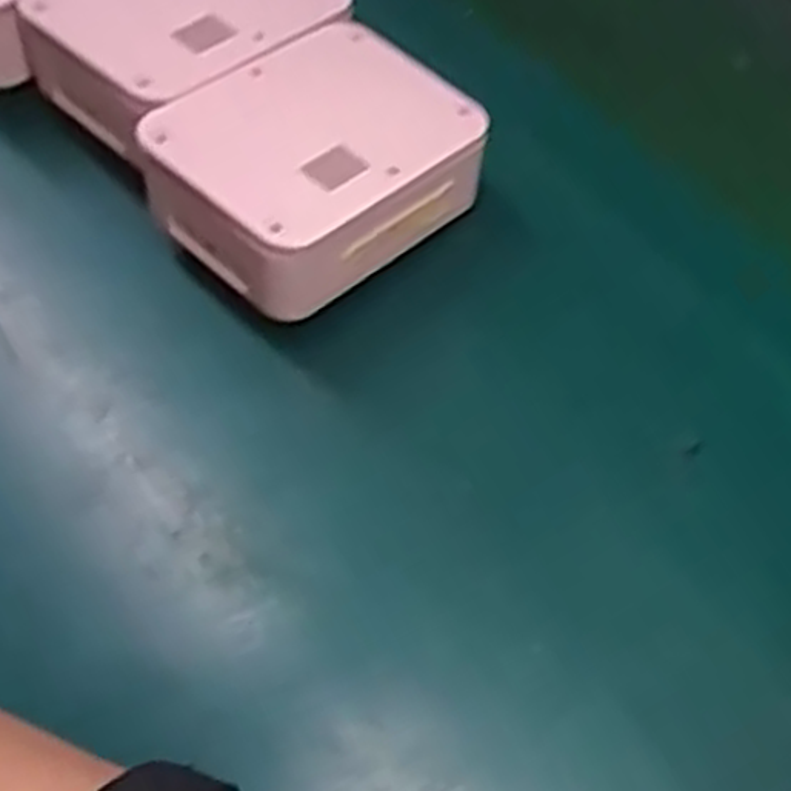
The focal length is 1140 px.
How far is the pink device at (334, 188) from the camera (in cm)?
50.1
